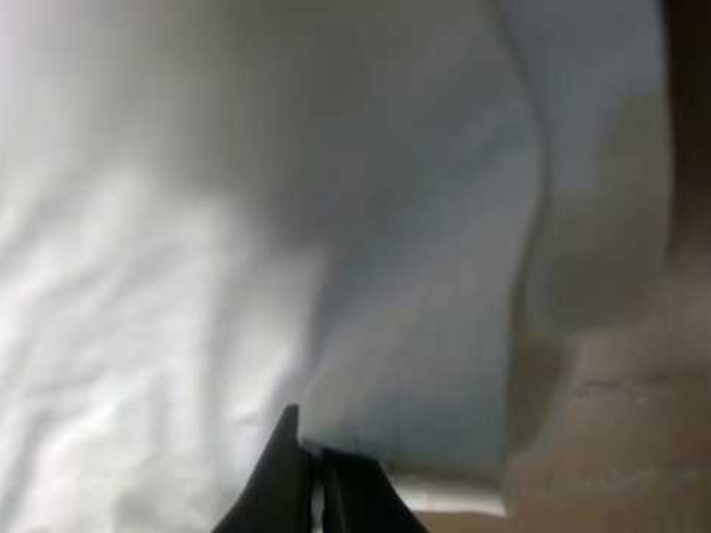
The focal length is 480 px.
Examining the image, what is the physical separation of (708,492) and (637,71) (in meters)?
0.082

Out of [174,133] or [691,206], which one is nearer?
[691,206]

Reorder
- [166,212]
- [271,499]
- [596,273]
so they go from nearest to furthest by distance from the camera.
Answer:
[271,499]
[596,273]
[166,212]

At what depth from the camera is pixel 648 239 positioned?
0.259 feet

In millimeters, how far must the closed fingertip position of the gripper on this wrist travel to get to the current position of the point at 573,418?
53

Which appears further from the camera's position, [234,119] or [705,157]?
[234,119]

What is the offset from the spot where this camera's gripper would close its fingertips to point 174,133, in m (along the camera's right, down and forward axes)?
(-0.029, -0.062, 0.002)

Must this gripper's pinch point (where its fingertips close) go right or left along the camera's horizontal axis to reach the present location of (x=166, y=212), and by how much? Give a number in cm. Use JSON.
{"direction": "left", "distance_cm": 3.4}

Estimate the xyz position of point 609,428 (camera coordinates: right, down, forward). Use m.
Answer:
(0.050, 0.032, 0.098)

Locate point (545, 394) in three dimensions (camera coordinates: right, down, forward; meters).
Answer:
(0.038, 0.026, 0.099)

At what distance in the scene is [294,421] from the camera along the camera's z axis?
8.3cm

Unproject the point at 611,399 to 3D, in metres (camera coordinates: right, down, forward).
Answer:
(0.048, 0.025, 0.095)

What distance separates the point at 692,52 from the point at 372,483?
6.9 centimetres

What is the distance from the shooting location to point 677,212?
0.075m

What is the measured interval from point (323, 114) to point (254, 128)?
0.047 ft

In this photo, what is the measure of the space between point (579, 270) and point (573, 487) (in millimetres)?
55

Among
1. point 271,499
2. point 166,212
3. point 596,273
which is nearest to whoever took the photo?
point 271,499

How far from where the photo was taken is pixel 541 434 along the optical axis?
0.344 feet

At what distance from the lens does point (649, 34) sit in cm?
6.6

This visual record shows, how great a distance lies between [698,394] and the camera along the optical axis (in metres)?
0.089

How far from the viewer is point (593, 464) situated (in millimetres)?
105

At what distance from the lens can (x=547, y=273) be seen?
88 millimetres

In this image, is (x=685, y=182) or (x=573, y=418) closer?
(x=685, y=182)

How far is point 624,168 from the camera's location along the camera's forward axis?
0.249ft

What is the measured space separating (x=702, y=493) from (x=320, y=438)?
78mm

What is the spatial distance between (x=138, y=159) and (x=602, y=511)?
129mm
